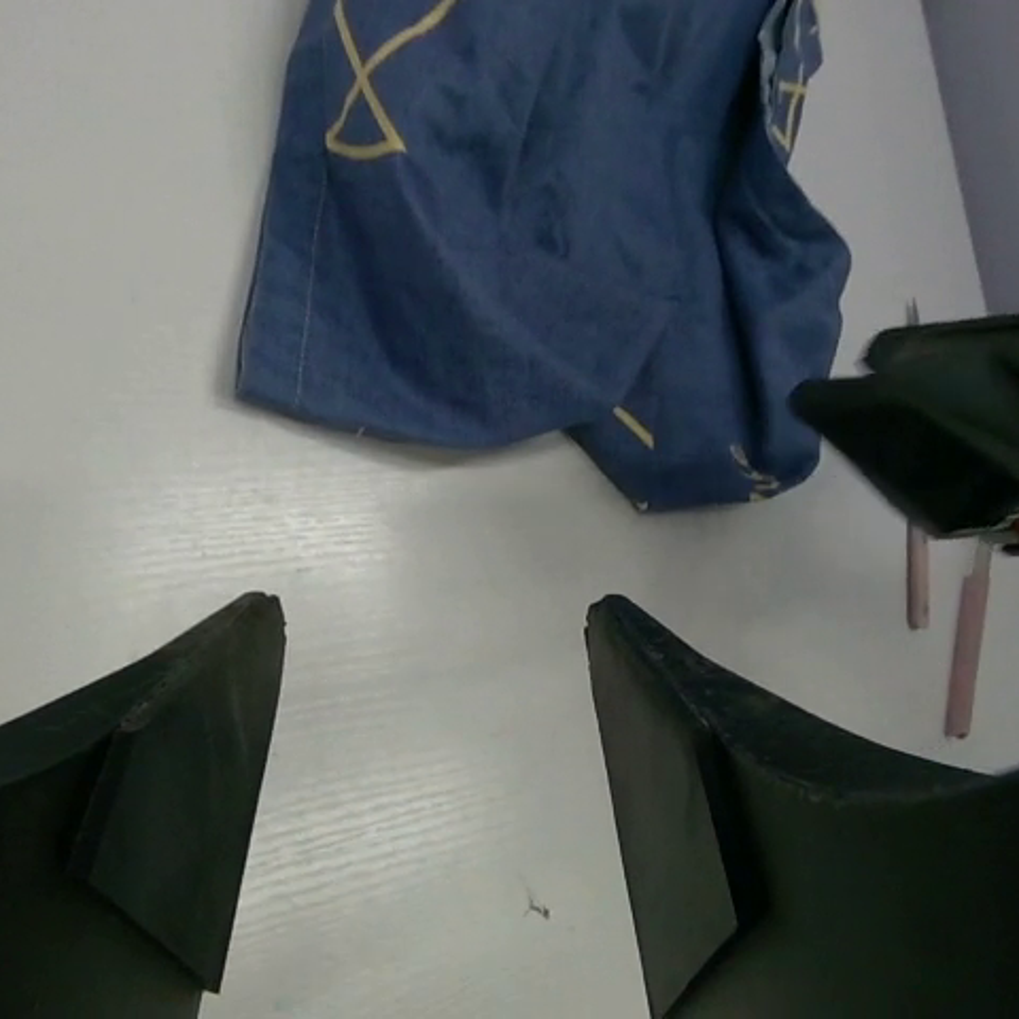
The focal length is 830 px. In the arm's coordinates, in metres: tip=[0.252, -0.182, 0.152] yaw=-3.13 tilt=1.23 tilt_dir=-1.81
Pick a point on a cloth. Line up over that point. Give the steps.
Cloth: at (463, 351)
Where the gripper would land: (203, 668)
Gap right in the picture ~ 0.076 m
Gap up in the picture ~ 0.114 m
Picture right, in the arm's axes = (cos(yaw), sin(yaw)) = (cos(-3.13), sin(-3.13)) = (-1.000, -0.012)
Picture up, in the arm's axes = (-sin(yaw), cos(yaw)) = (0.012, -1.000)
Move = gap right * picture right + gap up * picture up = 0.076 * (-1.000, -0.012) + 0.114 * (0.012, -1.000) = (-0.075, -0.115) m
New position = tip + move = (0.252, -0.182) + (-0.075, -0.115) = (0.177, -0.297) m
Distance to move = sqrt((-0.075)**2 + (-0.115)**2) = 0.137 m
Already lined up (within 0.02 m)? 0.137 >= 0.02, so no
